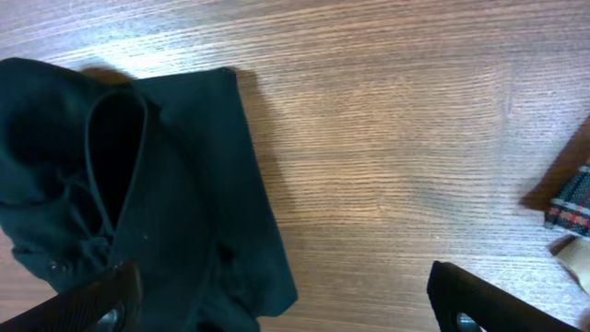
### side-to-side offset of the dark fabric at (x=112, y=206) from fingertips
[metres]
left by 0.126 m

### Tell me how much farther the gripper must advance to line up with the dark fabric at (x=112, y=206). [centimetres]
10.4 cm

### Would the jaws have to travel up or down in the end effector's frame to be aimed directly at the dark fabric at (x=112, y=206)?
down

